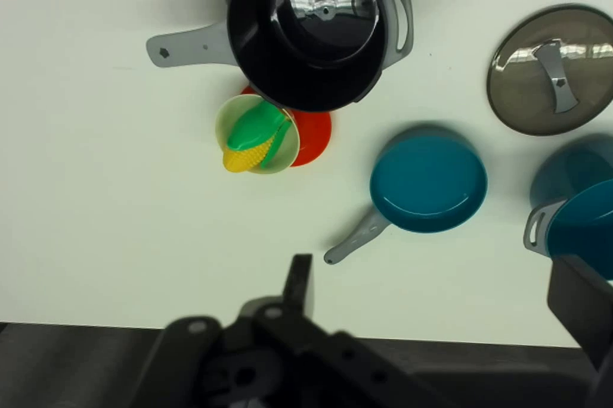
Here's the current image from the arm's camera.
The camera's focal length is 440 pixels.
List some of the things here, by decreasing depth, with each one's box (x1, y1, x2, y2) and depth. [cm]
- blue frying pan: [324, 126, 488, 264]; 45.2 cm
- red plate: [242, 86, 332, 167]; 42.6 cm
- light green cup: [215, 94, 300, 175]; 39.7 cm
- glass pot lid: [272, 0, 379, 65]; 37.5 cm

